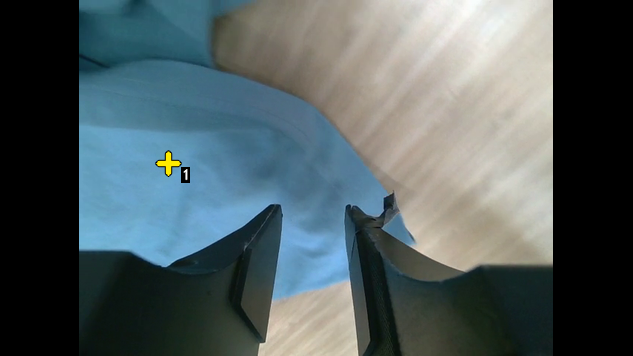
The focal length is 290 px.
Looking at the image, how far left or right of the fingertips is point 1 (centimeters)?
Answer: left: 8.1 cm
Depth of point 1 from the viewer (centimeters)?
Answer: roughly 16.2 cm
